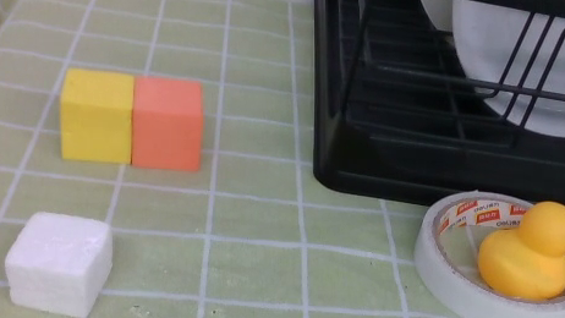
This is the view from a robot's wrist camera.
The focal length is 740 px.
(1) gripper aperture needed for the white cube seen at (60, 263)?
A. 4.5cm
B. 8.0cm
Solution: A.
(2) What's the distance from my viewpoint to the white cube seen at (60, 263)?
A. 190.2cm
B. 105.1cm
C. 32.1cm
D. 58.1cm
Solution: C.
